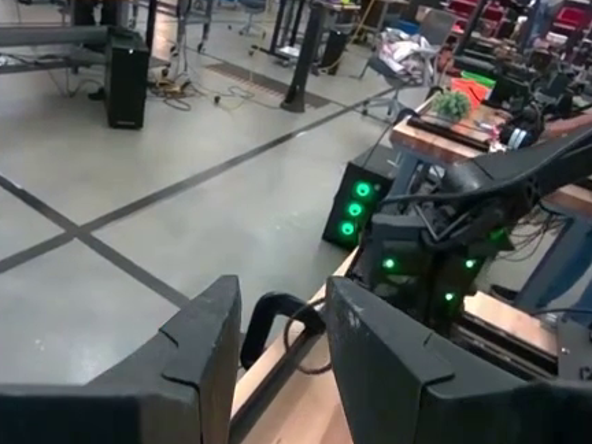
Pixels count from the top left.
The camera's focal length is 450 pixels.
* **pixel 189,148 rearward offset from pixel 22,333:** 5.6 ft
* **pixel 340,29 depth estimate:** 19.8 ft
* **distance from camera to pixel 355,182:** 7.5 ft
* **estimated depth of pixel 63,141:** 9.2 ft
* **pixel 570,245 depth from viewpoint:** 5.2 ft
